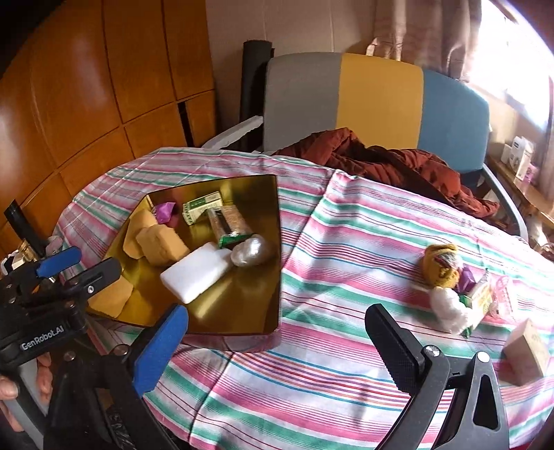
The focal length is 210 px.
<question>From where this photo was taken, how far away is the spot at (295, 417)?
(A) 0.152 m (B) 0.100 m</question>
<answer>A</answer>
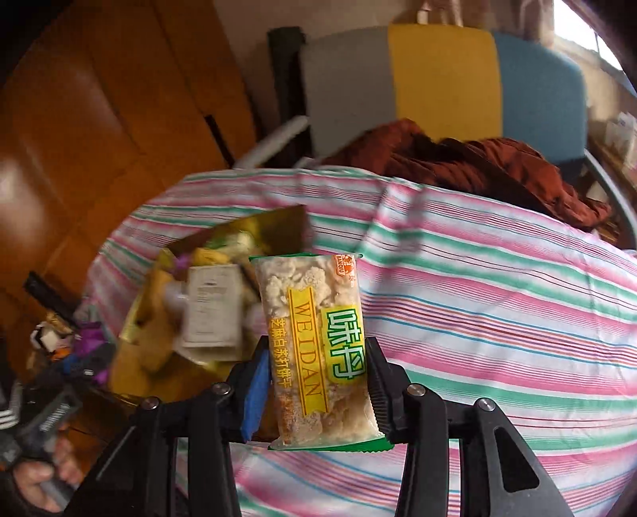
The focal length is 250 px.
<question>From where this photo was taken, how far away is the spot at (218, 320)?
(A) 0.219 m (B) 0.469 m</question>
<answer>A</answer>
